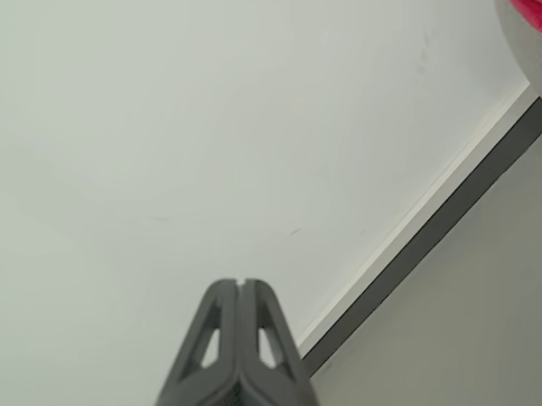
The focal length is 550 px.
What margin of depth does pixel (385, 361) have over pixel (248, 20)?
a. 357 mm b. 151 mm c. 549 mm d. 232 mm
b.
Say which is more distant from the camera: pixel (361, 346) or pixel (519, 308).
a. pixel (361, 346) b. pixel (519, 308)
a.
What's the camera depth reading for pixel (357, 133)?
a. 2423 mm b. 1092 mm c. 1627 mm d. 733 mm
d.
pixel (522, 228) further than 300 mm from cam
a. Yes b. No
a.
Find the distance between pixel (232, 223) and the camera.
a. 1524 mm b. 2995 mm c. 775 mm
c.
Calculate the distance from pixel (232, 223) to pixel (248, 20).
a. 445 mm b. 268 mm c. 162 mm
b.
